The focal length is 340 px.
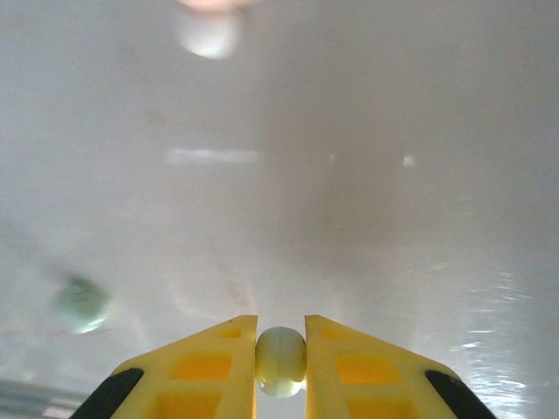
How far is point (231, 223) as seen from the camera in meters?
0.110

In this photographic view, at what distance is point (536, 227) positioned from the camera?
0.295ft

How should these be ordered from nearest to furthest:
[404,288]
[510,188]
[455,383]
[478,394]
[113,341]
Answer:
[455,383] → [510,188] → [404,288] → [478,394] → [113,341]

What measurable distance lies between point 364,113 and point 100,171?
0.266 feet

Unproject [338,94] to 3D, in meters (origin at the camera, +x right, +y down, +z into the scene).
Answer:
(0.014, -0.026, 0.079)

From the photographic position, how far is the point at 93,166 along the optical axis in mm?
106

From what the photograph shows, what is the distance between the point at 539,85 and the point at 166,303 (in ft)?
0.464

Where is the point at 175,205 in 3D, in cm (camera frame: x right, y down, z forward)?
(-3.3, -0.1, 11.0)

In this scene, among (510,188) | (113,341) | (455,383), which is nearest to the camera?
(455,383)

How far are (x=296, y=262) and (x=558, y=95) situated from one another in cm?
8.0

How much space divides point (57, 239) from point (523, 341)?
0.175 m

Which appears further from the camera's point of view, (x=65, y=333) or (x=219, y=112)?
(x=65, y=333)

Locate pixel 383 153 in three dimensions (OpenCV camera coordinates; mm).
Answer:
(26, -14, 85)

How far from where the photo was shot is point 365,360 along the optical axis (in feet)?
0.231

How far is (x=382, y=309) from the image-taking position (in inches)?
4.76

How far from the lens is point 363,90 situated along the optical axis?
0.077 m

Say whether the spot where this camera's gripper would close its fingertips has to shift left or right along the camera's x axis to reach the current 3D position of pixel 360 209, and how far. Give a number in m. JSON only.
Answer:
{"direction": "right", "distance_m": 0.022}

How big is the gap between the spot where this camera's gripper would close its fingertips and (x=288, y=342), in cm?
0.7

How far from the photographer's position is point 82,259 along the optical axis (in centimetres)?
13.7

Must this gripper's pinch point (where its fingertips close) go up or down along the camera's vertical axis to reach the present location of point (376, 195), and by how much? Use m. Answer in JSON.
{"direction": "up", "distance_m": 0.037}

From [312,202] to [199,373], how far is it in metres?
0.052

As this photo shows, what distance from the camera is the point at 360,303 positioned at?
0.121m

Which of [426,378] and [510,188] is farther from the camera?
[510,188]

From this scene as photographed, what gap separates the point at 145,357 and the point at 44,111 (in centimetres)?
7.6

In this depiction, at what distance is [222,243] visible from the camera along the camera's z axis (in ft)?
0.381

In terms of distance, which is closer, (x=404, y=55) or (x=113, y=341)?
(x=404, y=55)

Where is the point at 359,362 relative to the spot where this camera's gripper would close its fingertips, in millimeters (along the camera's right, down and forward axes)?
(16, -2, -23)
